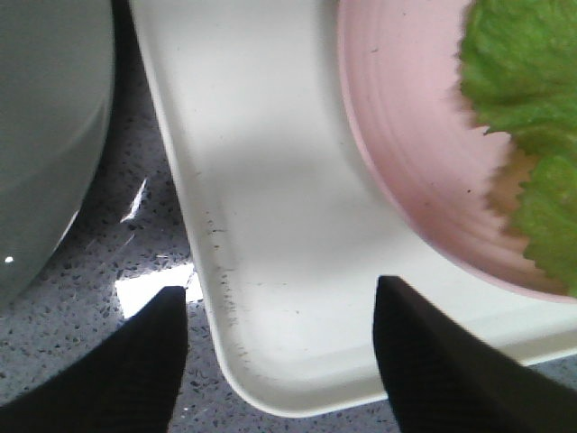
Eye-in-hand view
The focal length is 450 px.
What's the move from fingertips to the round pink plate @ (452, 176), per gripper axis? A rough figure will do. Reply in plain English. About 8 cm right, 1 cm up and 8 cm forward.
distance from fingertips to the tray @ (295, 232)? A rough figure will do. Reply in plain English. It measures 7 cm.
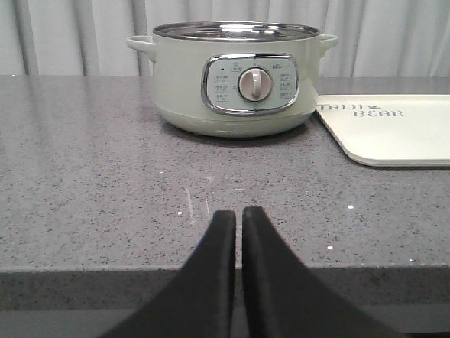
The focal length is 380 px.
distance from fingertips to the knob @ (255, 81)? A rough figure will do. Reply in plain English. It measures 33 cm.
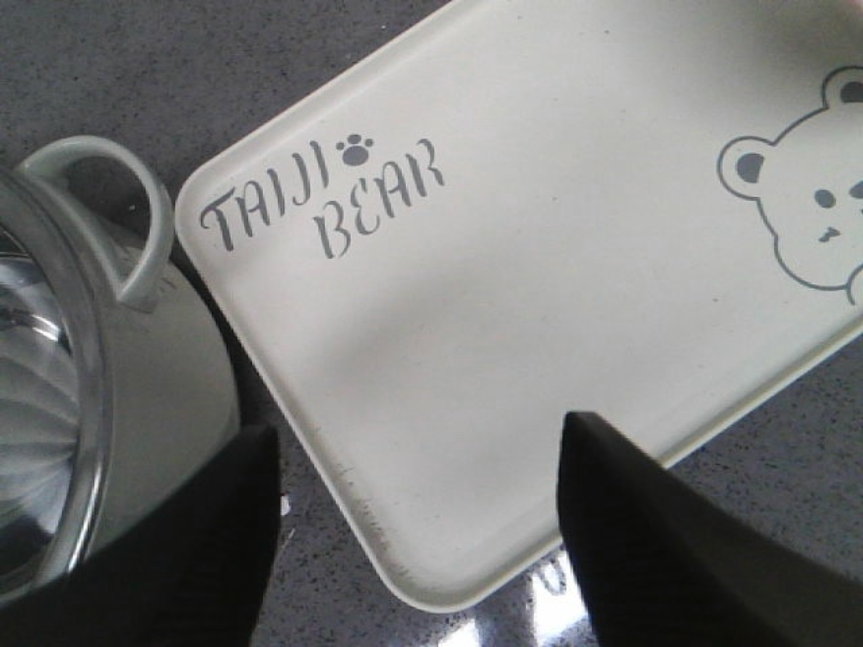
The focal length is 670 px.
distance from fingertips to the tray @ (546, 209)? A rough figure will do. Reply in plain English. It measures 26 cm.
